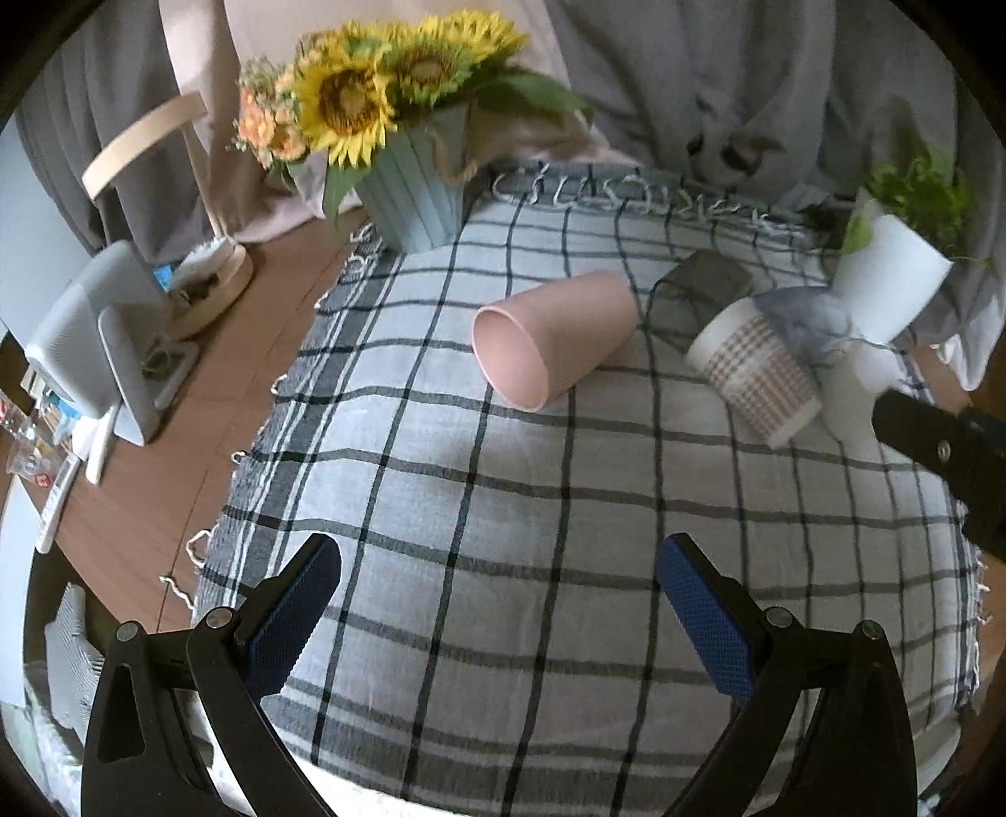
**Question:** Would it be wrong to deny that the pink cup at (536, 341) is to the right of the patterned paper cup at (739, 352), from the camera's perspective?
**Answer:** no

**Question:** If the camera were centred on the patterned paper cup at (739, 352) and should pan to centre the pink cup at (536, 341), which pan direction would be an error, right or left?
**Answer:** right

